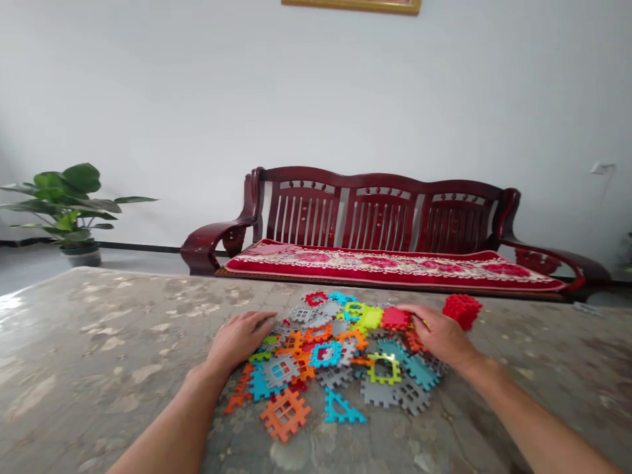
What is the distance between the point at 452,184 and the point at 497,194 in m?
0.34

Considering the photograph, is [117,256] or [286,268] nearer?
[286,268]

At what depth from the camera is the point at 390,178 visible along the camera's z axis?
1.28m

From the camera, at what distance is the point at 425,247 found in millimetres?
1336

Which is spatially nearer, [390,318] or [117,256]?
[390,318]

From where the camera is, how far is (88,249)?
1.67 metres

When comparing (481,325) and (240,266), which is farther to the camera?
(240,266)

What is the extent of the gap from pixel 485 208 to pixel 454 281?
2.728 feet

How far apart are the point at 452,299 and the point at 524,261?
3.644 ft

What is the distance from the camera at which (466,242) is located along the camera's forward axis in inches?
52.11

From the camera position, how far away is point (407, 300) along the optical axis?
0.56 m

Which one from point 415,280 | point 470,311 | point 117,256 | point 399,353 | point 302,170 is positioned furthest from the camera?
point 117,256

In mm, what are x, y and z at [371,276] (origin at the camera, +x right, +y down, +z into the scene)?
(248, 233, 911)

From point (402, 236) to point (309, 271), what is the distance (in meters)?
0.76

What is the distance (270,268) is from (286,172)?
830 millimetres

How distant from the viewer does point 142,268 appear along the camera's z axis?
72.94 inches

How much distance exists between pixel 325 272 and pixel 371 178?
86.3 centimetres

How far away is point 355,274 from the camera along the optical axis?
916 millimetres

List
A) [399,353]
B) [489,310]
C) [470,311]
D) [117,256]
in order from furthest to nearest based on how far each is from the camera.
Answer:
1. [117,256]
2. [489,310]
3. [470,311]
4. [399,353]

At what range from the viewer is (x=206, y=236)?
93.7cm

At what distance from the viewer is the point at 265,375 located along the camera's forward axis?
1.094 feet

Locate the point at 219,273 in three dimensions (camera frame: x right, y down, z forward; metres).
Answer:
(-0.403, 0.204, 0.920)

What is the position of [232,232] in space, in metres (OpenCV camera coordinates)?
(-0.433, -0.030, 1.125)
